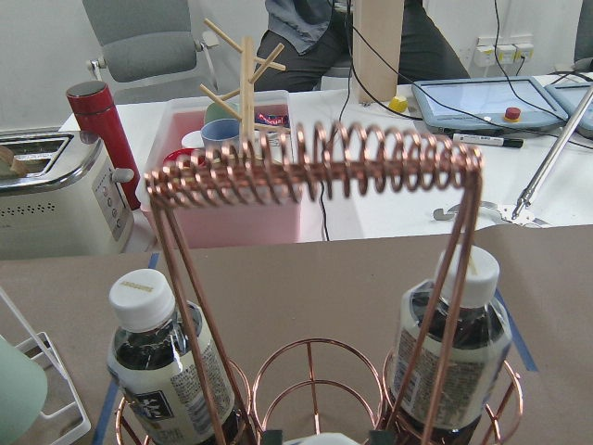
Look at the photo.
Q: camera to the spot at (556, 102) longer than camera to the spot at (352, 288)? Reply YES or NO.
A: YES
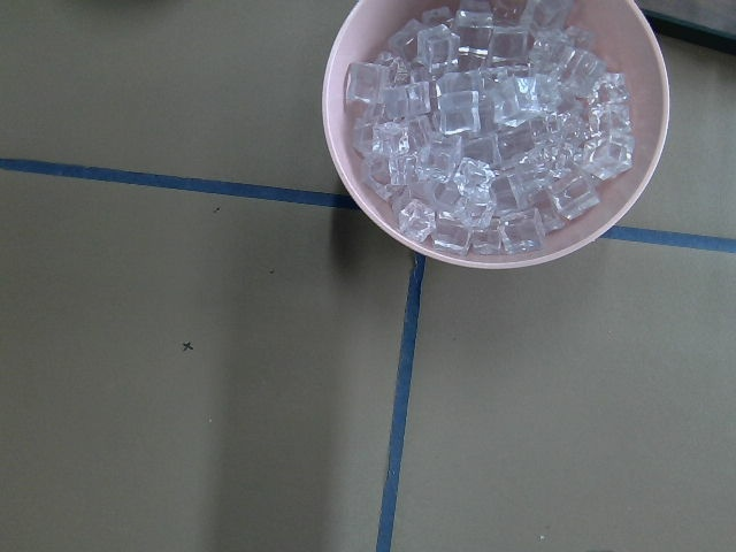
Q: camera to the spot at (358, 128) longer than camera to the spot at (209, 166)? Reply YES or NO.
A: NO
